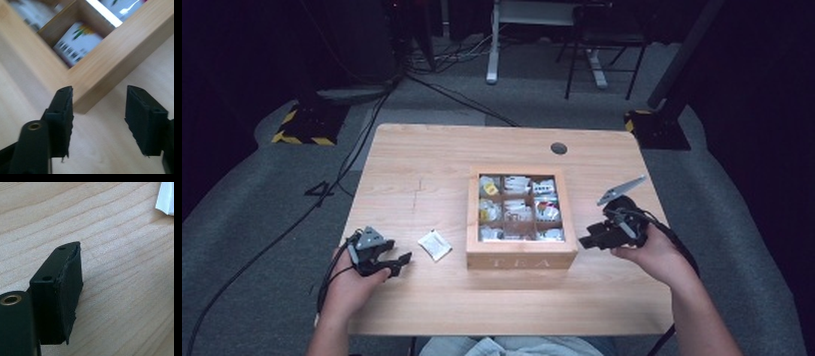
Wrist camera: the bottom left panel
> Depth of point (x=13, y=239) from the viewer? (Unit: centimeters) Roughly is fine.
12 cm
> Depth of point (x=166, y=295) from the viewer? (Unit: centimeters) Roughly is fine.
10 cm
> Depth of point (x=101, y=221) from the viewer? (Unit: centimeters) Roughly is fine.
12 cm
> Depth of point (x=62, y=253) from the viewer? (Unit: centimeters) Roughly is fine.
9 cm
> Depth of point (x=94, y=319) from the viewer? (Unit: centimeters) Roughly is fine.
10 cm
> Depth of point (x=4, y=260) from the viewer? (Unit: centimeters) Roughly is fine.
11 cm
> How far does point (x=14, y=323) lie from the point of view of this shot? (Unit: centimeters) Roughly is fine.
6 cm
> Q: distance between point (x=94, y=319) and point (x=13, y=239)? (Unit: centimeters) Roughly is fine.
6 cm
